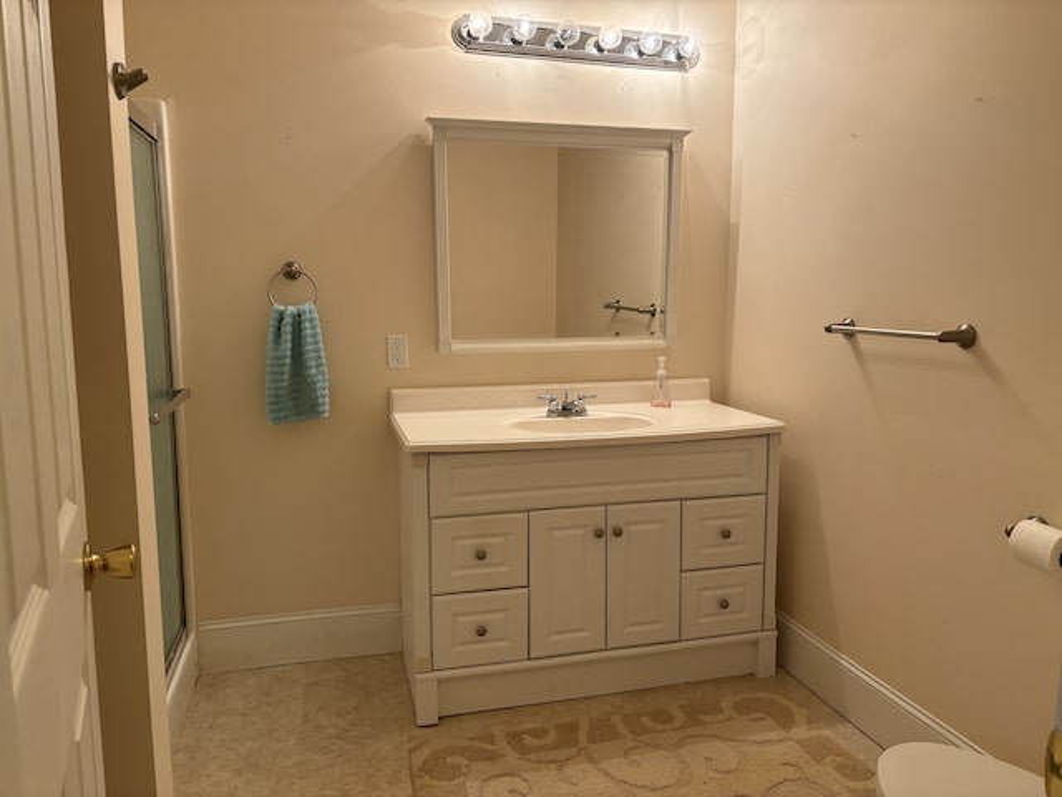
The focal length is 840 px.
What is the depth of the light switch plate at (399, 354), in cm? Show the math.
Edges: (397, 334), (398, 369)
True size ≈ 11.0 cm
Size in pixels = √((398 - 397)² + (369 - 334)²) = 35 px
Depth = focal length × true size / size in pixels = 840 × 11.0 / 35 = 264.0 cm
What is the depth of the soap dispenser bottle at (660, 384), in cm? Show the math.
Edges: (660, 355), (660, 407)
True size ≈ 17.4 cm
Size in pixels = 407 - 355 = 52 px
Depth = focal length × true size / size in pixels = 840 × 17.4 / 52 = 281.1 cm
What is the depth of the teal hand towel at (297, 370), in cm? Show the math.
Edges: (291, 305), (299, 421)
True size ≈ 35.0 cm
Size in pixels = √((299 - 291)² + (421 - 305)²) = 116 px
Depth = focal length × true size / size in pixels = 840 × 35.0 / 116 = 253.4 cm
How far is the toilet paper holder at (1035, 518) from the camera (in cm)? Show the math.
Edges: (1004, 532), (1045, 519)
True size ≈ 9.0 cm
Size in pixels = √((1045 - 1004)² + (532 - 519)²) = 43 px
Depth = focal length × true size / size in pixels = 840 × 9.0 / 43 = 175.8 cm
